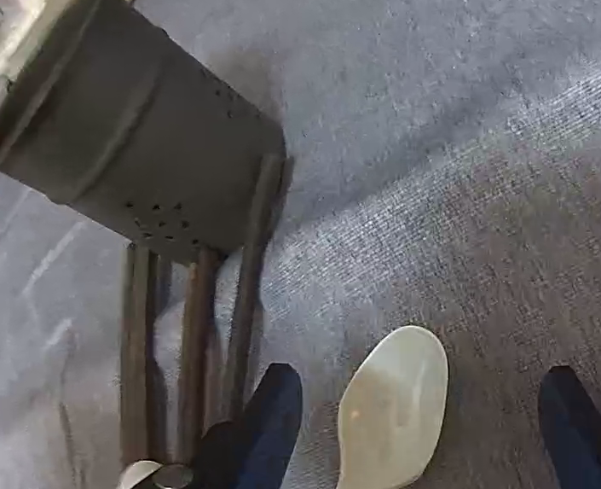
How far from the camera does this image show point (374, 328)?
0.155m

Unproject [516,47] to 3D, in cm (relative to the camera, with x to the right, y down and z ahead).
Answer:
(7.2, -6.9, 16.0)

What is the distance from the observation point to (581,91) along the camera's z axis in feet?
0.445

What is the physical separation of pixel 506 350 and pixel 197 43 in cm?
27.5

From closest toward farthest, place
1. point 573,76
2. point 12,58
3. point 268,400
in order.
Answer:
point 268,400 → point 573,76 → point 12,58

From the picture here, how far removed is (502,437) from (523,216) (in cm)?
6.1

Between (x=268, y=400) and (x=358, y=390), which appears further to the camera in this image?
(x=358, y=390)

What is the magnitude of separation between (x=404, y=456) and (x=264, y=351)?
65 millimetres

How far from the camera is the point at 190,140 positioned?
6.93 inches

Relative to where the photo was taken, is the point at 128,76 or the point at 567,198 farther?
the point at 128,76

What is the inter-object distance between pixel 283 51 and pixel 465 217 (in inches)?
5.74

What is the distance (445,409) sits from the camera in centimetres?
13.2

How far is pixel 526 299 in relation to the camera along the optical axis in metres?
0.128

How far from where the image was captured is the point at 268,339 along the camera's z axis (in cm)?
18.0

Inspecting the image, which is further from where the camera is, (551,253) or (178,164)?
(178,164)

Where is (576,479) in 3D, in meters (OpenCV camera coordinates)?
(0.048, 0.044, 0.079)

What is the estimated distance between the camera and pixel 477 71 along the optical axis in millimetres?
167

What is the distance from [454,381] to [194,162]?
11.2cm

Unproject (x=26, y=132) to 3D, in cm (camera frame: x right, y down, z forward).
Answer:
(-8.6, -3.3, 14.3)

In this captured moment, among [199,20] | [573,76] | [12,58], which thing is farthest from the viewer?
[12,58]

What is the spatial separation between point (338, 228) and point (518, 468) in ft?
0.316

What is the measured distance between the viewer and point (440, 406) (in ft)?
0.429

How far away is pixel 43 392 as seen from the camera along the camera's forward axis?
0.926 feet
